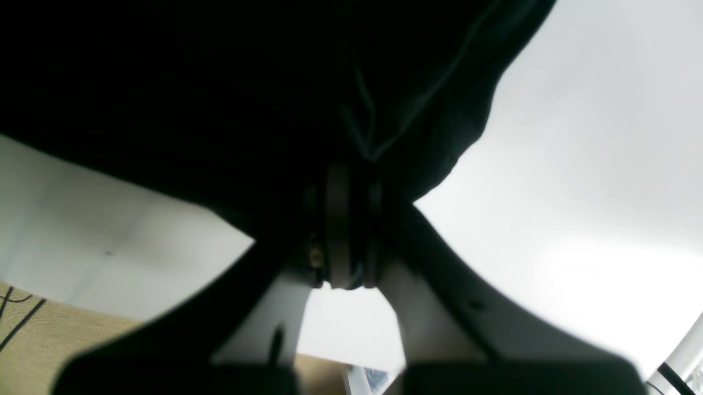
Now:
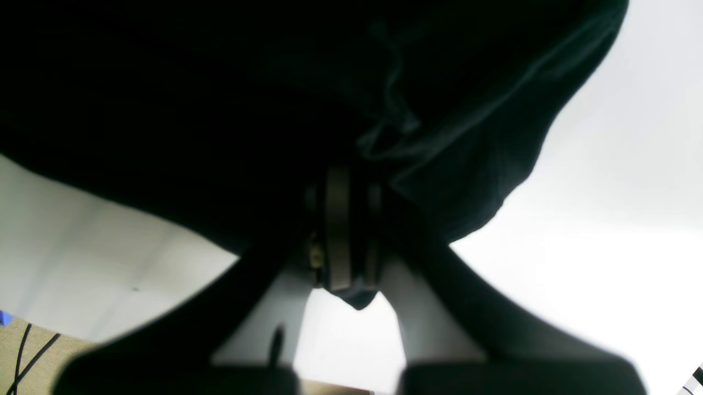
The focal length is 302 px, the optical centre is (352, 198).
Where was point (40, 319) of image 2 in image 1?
[20, 282]
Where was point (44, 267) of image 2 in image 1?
[23, 231]
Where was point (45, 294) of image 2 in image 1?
[23, 257]
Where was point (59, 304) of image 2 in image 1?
[37, 268]
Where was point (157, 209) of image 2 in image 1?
[136, 176]
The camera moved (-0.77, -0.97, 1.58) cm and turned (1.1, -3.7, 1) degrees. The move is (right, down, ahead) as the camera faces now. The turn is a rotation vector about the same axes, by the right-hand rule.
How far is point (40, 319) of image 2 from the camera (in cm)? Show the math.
Match in image 1: (20, 282)
Lens distortion: too large to triangulate
Depth ≈ 13.6 cm
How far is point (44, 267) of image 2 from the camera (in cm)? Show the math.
Match in image 1: (23, 231)
Lens distortion: small
Without the rotation = (23, 231) rotated by (-1.1, 3.7, -1) degrees = (63, 240)
Parallax in y = 240 - 267 = -27 px
Pixels from centre = 240 - 198 = 42 px
Depth = (focal length · move down - pixels from centre · move ahead) / parallax = (302 · (-0.97) - 42 · 1.58) / (-27) = (-292.94 - 66.36) / (-27) = -359.3 / (-27) = 13.3 cm
